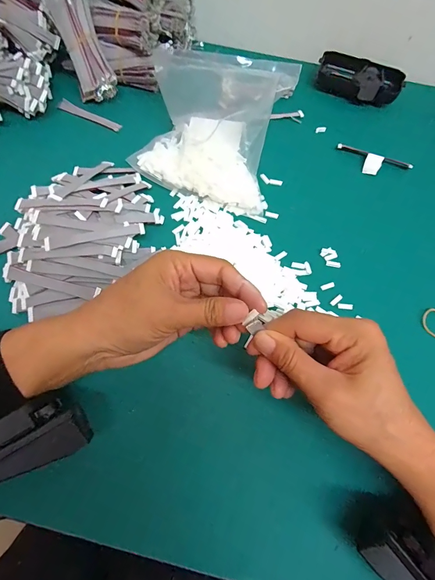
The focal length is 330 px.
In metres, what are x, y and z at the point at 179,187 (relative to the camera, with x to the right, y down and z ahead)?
(-0.042, -0.112, 0.356)

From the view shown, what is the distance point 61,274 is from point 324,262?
0.254 m

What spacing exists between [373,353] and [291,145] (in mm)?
298

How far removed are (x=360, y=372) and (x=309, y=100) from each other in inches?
14.95

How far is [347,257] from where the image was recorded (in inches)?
13.30

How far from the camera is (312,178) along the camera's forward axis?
1.272ft

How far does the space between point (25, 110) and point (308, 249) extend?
36.0cm

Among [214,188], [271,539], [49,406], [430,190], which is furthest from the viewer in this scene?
[430,190]

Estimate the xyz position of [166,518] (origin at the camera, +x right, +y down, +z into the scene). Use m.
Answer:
(-0.042, 0.188, 0.269)

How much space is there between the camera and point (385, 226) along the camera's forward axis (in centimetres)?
36.1

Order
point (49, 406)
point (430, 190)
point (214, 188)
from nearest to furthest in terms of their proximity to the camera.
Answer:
1. point (49, 406)
2. point (214, 188)
3. point (430, 190)

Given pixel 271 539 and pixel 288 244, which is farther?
pixel 288 244

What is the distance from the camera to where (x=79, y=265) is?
0.973ft

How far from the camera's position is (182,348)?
0.965 feet

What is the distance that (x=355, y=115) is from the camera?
1.385 feet

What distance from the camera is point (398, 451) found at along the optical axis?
0.631ft

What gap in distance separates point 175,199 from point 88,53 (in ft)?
0.656

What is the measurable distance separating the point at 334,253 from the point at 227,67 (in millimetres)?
228

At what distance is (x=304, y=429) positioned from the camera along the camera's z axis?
280 millimetres

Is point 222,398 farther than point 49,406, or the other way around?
point 222,398

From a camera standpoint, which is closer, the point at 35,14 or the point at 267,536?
the point at 267,536

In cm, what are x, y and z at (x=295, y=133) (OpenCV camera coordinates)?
(9.8, -19.6, 40.8)

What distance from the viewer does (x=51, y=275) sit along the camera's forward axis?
0.972ft
